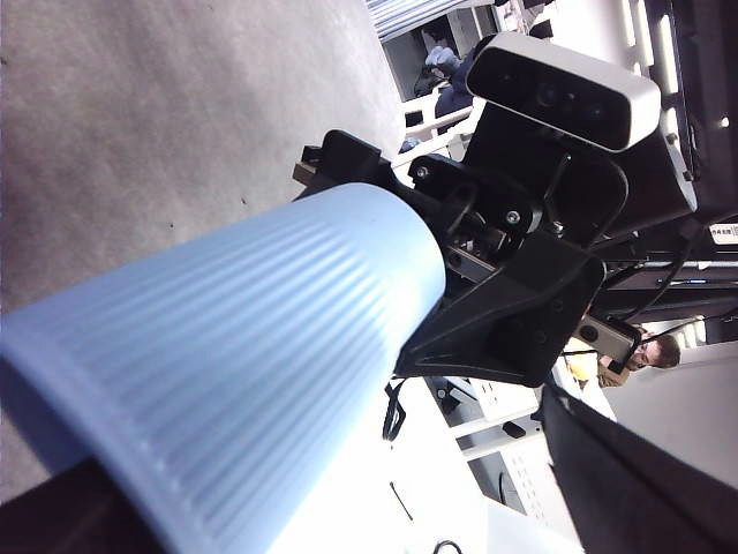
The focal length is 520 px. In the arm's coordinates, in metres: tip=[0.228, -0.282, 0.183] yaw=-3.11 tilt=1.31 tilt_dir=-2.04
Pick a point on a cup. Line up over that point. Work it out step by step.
Cup: pixel (232, 359)
Where the gripper would land: (378, 404)
Error right in the image ~ -0.046 m
Error up in the image ~ -0.010 m (as if seen from straight overhead; perspective puts the point's pixel above the landing spot)
Image right, in the arm's axes = (cos(yaw), sin(yaw)) = (cos(-3.11), sin(-3.11)) = (-1.000, -0.032)
Image up, in the arm's axes = (-sin(yaw), cos(yaw)) = (0.032, -1.000)
Move = error right * image right + error up * image up = -0.046 * (-1.000, -0.032) + (-0.010) * (0.032, -1.000) = (0.046, 0.011) m
New position = tip + move = (0.228, -0.282) + (0.046, 0.011) = (0.274, -0.271) m
Length of the move = sqrt(0.046**2 + 0.011**2) = 0.047 m
Lined up to begin with (within 0.02 m)? 0.047 >= 0.02, so no
